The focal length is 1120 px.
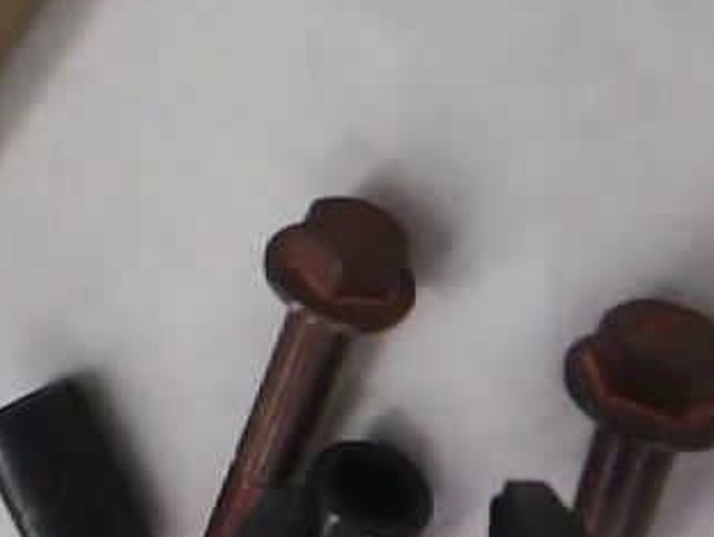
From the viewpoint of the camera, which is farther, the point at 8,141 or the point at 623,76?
the point at 8,141

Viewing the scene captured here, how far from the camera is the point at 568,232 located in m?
0.14

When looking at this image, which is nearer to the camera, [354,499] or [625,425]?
[625,425]

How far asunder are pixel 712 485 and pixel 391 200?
0.05 m

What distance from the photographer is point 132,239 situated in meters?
0.18

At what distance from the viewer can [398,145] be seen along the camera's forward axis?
0.489 feet

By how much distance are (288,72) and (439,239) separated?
0.102 feet

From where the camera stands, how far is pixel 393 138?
0.15m

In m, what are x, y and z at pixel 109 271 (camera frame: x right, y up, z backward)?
(-0.040, 0.000, -0.184)

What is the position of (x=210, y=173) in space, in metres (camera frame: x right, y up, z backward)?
(-0.022, 0.014, -0.167)

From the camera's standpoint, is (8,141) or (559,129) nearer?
(559,129)

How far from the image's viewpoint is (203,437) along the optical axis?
0.18 meters

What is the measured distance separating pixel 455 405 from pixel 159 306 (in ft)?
0.17

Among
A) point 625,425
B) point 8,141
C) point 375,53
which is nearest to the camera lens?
point 625,425

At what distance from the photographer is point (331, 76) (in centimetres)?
15.1

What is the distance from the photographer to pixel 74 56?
17.4 cm

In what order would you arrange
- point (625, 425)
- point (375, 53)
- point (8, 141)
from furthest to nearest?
point (8, 141)
point (375, 53)
point (625, 425)

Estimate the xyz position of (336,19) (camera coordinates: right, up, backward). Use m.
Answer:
(-0.003, 0.033, -0.148)

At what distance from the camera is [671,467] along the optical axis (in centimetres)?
13.3

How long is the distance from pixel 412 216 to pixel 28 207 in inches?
2.85

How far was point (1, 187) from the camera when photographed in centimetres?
19.1

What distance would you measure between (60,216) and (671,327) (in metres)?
0.10

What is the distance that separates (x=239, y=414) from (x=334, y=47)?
0.06 m
